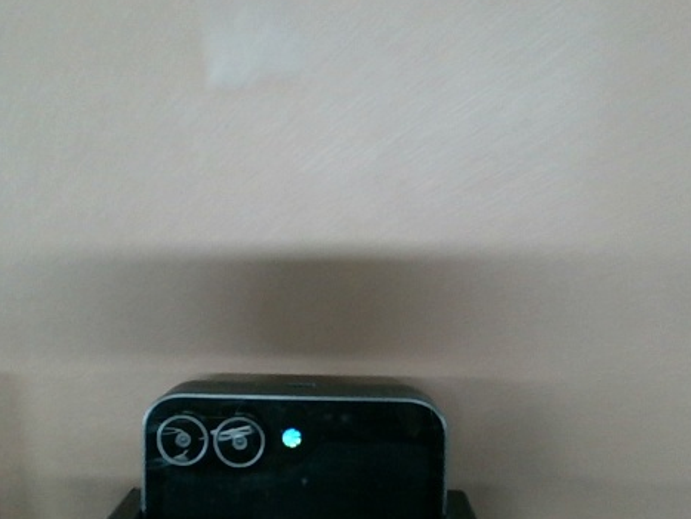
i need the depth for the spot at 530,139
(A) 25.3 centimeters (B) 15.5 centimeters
(B)
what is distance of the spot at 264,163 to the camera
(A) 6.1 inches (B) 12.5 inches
(A)
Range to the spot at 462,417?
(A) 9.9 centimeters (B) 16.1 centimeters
(B)
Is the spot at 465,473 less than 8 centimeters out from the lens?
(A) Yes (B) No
(B)
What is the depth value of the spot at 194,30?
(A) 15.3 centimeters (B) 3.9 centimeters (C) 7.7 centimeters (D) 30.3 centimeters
(A)
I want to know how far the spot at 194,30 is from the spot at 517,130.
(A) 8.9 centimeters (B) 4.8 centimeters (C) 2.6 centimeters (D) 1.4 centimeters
(A)
